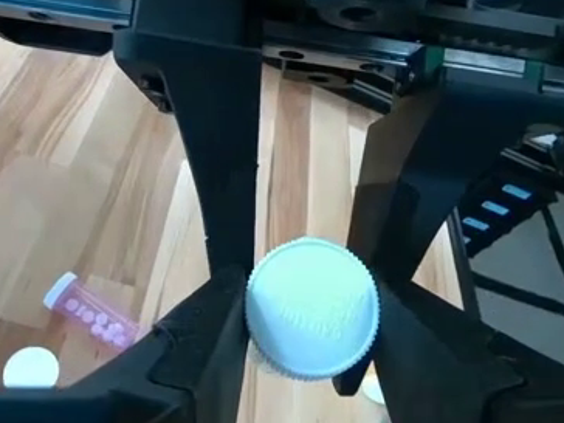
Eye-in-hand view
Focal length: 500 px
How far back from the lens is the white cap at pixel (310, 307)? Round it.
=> Looks like 10 centimetres.
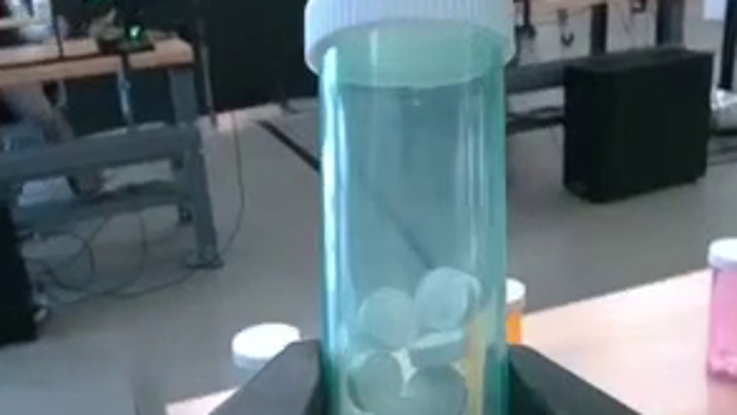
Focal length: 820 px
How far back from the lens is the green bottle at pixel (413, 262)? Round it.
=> Looks like 10 centimetres.
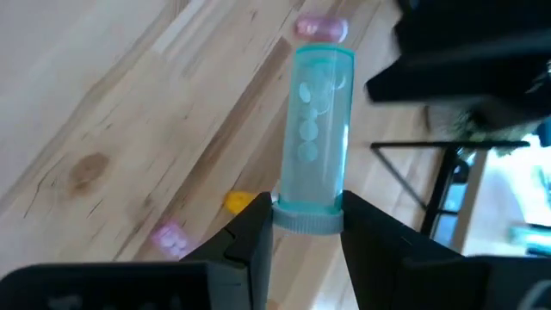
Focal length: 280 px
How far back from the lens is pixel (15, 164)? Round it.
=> Looks like 18 centimetres.
